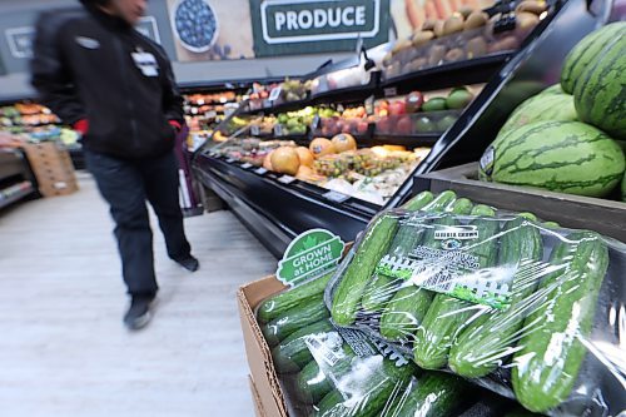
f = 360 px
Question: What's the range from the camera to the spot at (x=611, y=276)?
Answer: Estimated at 19.5 in.

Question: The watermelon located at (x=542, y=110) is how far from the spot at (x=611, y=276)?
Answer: Close to 16.2 in.

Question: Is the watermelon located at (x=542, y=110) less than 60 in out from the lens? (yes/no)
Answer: yes

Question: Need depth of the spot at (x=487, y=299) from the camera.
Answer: 19.8 in, roughly.

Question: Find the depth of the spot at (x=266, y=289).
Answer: That's 27.7 in.

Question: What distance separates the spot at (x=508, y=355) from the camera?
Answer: About 18.2 in.

